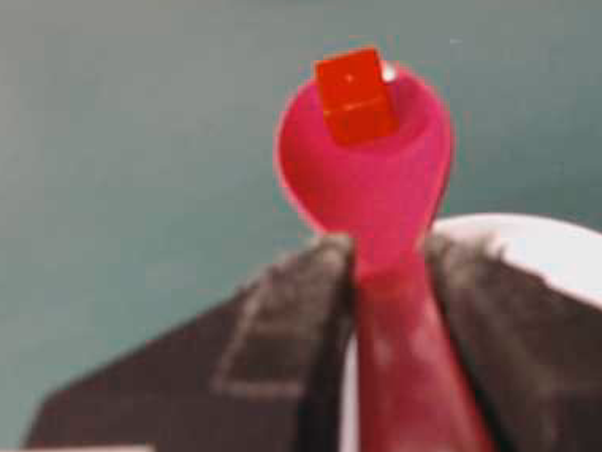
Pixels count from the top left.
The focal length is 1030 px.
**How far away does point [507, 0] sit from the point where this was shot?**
about 0.463 m

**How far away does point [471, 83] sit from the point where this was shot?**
about 0.443 m

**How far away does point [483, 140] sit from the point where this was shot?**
about 0.424 m

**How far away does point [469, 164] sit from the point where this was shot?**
about 0.419 m

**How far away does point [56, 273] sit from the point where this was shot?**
about 0.451 m

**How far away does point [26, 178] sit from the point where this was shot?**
about 0.488 m

